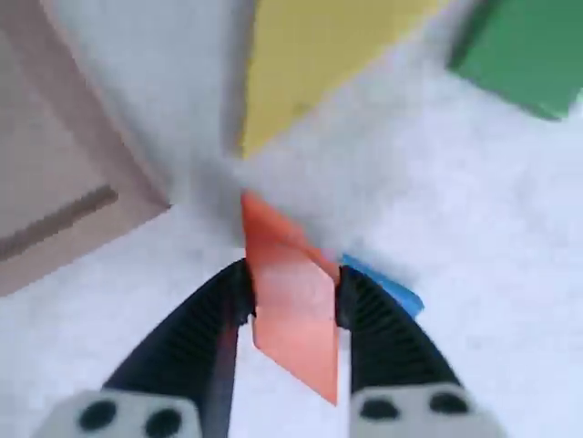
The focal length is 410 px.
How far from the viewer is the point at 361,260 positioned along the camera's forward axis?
138 mm

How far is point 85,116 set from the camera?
11.3cm

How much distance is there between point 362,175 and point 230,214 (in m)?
0.043

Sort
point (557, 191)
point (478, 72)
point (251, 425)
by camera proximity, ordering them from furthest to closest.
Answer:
point (251, 425) > point (557, 191) > point (478, 72)

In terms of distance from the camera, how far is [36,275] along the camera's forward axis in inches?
5.01

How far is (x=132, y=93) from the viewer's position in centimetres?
11.3

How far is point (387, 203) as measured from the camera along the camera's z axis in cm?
13.1

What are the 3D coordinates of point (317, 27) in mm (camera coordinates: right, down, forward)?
(4, -49, 105)

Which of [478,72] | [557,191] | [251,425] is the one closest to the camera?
[478,72]

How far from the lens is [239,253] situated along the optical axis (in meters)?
0.134

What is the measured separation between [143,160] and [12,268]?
0.054 metres

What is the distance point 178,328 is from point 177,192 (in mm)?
44

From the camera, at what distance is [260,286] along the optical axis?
12.4cm

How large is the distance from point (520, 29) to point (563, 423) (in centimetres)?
16.1

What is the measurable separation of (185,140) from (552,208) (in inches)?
4.70

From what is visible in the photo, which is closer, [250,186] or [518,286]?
[250,186]

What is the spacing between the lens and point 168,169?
12.2 cm

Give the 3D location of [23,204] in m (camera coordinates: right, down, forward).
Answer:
(-0.083, -0.004, 0.122)

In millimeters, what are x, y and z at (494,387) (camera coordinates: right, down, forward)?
(76, 66, 163)

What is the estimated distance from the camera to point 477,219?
0.136 metres

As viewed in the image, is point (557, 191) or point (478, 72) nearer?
point (478, 72)

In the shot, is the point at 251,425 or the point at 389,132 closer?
the point at 389,132

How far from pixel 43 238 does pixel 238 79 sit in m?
0.077
